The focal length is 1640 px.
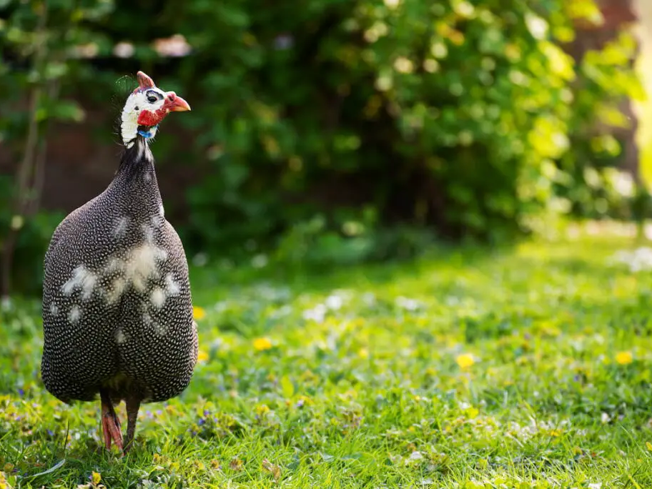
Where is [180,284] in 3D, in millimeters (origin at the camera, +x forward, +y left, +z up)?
(5023, 445, -124)

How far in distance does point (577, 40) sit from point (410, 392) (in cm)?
909

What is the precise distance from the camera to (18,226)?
9.14 m

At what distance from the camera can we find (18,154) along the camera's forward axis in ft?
31.6

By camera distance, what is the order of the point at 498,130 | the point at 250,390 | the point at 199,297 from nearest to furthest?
the point at 250,390 < the point at 199,297 < the point at 498,130

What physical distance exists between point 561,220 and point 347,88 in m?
2.39

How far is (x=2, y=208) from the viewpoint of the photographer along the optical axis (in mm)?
9145

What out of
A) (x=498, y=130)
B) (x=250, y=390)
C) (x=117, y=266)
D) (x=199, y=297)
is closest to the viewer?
(x=117, y=266)

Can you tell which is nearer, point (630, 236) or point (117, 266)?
point (117, 266)

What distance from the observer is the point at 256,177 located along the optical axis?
12.0m

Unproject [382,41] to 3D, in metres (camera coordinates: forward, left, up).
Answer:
(10.86, -0.38, 1.35)

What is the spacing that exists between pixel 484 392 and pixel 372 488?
1.47 metres

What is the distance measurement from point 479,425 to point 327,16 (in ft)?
21.6

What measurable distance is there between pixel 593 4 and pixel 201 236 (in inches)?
130

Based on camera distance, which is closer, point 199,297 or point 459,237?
point 199,297

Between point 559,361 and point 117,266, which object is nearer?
point 117,266

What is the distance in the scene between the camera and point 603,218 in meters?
14.4

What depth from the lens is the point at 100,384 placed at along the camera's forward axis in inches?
202

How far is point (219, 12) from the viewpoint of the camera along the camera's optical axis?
10309mm

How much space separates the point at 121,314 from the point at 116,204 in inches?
13.3

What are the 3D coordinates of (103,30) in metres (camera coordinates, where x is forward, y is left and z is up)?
(11.48, 1.56, 1.50)

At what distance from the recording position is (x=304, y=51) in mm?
12259

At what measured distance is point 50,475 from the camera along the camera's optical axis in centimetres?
478
